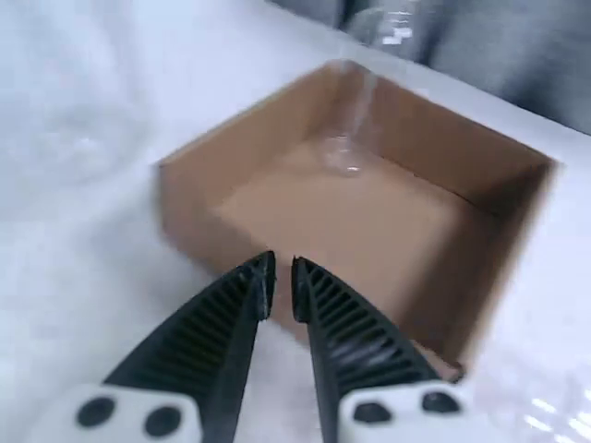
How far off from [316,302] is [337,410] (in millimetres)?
38

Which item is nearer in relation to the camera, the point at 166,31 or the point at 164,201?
the point at 164,201

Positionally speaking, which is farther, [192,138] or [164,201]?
[192,138]

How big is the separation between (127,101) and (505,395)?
0.327m

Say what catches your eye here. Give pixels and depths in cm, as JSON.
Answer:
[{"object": "bottle", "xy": [353, 125], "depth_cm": 31.1}]

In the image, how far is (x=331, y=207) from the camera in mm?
277

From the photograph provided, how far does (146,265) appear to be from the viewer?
0.738 feet

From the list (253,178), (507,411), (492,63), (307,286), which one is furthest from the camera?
(492,63)

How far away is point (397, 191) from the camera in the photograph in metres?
0.299

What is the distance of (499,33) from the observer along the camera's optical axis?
37.2cm

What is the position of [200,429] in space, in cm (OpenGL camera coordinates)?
(-1.8, -3.6, -7.3)

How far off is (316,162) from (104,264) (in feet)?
0.514

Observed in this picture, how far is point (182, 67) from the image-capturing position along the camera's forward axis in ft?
1.262

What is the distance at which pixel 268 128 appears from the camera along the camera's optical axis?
0.261 meters

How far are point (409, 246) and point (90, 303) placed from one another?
185 millimetres

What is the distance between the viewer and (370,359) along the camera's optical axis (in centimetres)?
9.2

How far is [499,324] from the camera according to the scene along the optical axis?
242 mm

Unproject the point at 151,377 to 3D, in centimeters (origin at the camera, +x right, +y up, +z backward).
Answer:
(-3.0, -3.1, -8.4)
